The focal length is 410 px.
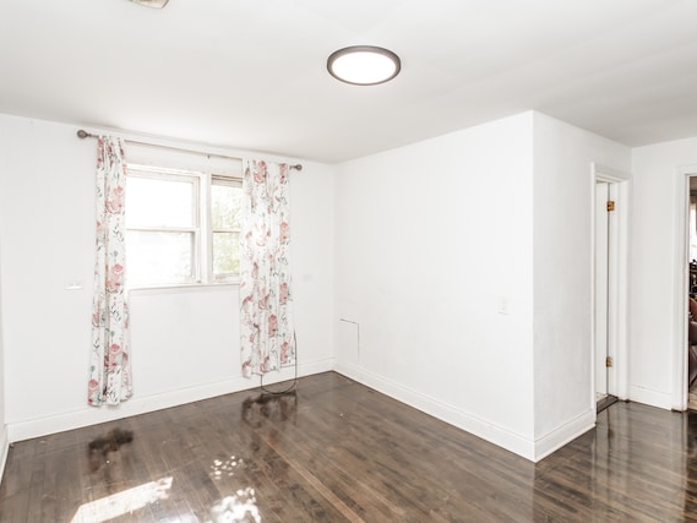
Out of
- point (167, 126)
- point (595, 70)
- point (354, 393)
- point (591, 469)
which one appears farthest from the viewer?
point (354, 393)

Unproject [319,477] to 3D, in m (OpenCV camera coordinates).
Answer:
(-0.19, 1.38, 2.61)

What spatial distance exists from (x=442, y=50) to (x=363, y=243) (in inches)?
101

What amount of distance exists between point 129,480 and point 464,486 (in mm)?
2089

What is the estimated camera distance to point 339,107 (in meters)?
2.77

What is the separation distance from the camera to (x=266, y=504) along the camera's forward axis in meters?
2.33

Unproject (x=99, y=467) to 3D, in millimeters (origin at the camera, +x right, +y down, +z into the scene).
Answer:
(-1658, 1372, 2718)

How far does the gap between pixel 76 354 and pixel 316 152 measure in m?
2.76

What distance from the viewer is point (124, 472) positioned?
2.66m

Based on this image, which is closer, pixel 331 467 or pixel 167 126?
pixel 331 467

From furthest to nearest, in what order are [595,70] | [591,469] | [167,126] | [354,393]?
[354,393], [167,126], [591,469], [595,70]

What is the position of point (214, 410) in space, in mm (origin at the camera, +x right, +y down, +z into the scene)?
(-1199, 1341, 3660)

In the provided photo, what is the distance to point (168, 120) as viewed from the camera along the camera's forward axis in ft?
10.1

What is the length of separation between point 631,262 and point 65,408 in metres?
5.06

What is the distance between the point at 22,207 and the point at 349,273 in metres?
2.94

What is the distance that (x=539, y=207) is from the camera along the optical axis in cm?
285

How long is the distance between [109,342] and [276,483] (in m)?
1.87

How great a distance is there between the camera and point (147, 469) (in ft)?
8.81

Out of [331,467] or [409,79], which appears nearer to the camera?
[409,79]

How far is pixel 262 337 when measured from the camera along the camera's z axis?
13.8ft

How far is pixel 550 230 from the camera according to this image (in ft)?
9.66

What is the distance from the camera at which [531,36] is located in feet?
5.96

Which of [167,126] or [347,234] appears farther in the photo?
[347,234]
